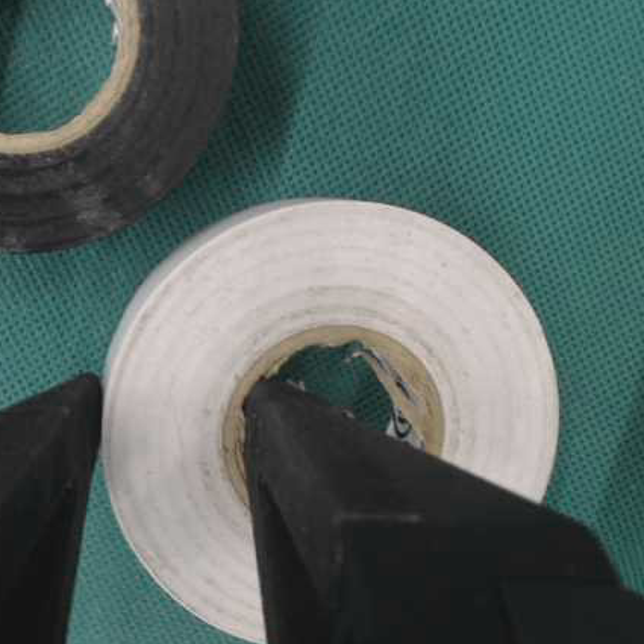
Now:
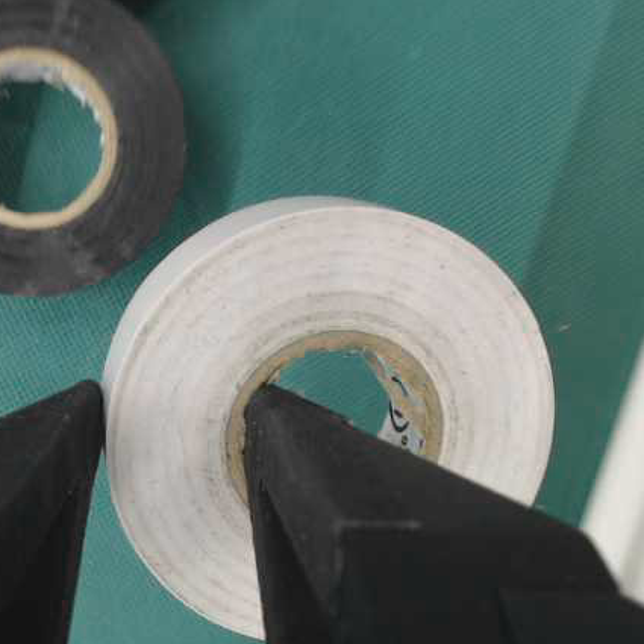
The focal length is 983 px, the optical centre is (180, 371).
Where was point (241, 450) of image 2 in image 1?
moved
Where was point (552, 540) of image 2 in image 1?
on the gripper
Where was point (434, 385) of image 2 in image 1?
moved
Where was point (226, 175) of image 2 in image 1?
[287, 83]
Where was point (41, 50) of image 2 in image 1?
out of view
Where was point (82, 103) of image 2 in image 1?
out of view
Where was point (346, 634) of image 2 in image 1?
on the gripper
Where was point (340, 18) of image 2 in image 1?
out of view
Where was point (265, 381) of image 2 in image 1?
moved
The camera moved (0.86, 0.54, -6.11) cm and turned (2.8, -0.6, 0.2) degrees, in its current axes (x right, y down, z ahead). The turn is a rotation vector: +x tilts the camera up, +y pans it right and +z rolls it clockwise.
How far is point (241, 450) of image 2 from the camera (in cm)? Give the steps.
In image 1: it moved, so can't triangulate
Depth ≈ 15.4 cm
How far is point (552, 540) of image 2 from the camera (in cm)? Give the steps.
In image 1: it moves with the camera, so can't triangulate
Depth ≈ 8.5 cm
